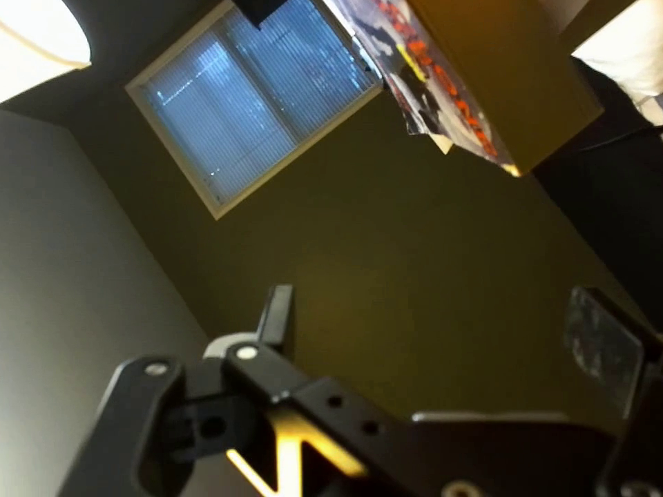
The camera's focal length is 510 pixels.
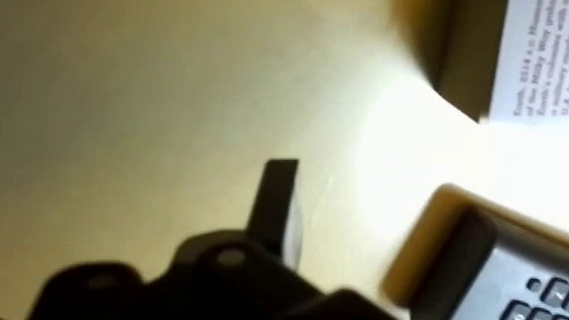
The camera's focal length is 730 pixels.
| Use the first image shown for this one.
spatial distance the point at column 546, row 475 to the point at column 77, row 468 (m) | 0.08 |
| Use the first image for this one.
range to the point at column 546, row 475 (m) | 0.08 |
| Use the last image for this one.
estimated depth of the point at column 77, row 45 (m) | 0.21 |
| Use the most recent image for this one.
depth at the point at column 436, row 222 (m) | 0.26 |
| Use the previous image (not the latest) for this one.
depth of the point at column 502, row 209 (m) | 2.80 |
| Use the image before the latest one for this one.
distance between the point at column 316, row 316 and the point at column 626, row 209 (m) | 1.72 |
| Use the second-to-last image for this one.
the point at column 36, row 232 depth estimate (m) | 2.50 |
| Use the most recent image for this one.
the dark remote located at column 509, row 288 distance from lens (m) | 0.25 |
